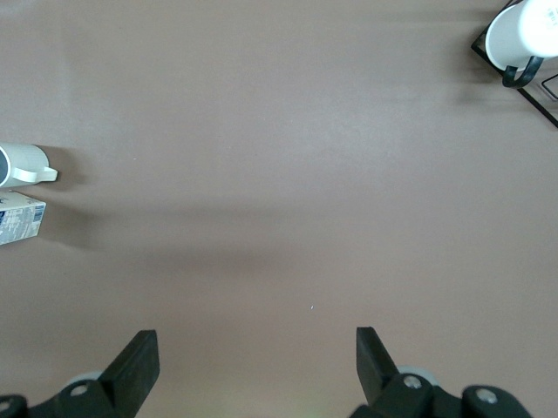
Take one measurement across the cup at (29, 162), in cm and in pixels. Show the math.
Actual size ≈ 7.6 cm
Opposite edges: (29, 144), (29, 185)
Apparent size = 185 − 144 = 41 px
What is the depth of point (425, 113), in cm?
59.4
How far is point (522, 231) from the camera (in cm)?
61.8
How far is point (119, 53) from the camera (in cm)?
60.2
